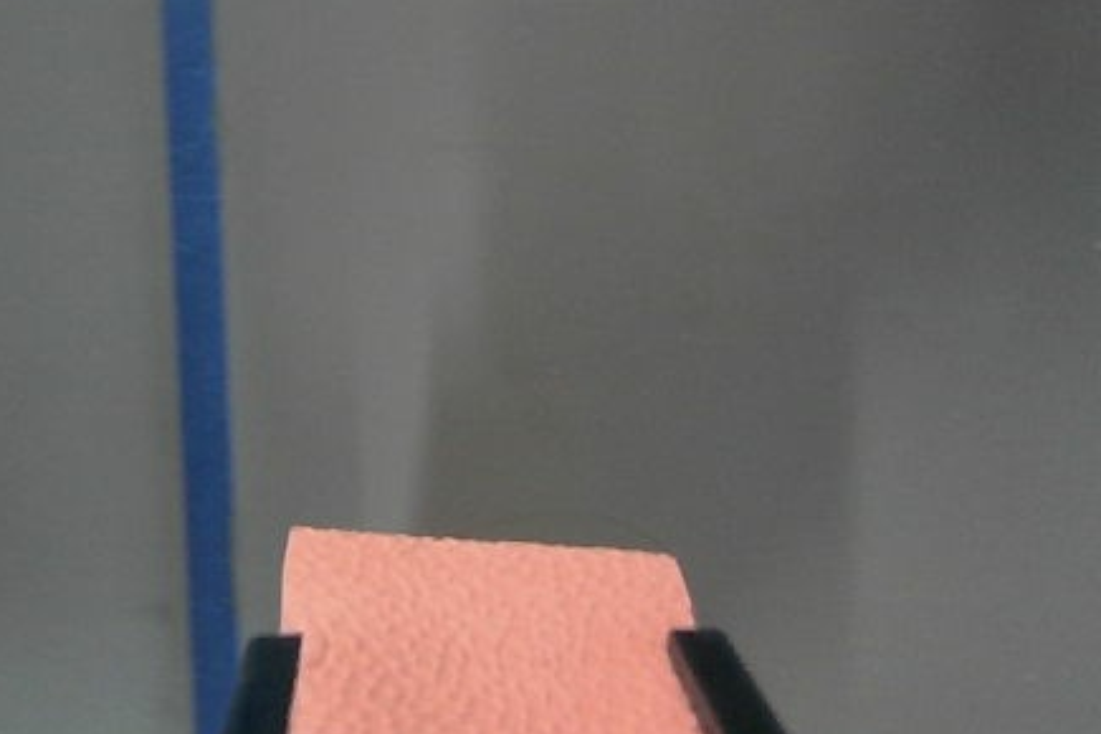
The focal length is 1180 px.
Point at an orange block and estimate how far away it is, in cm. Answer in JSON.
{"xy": [497, 727], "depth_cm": 13.6}
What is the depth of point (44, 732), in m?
0.240
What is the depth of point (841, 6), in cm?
22.5
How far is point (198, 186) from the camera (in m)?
0.231
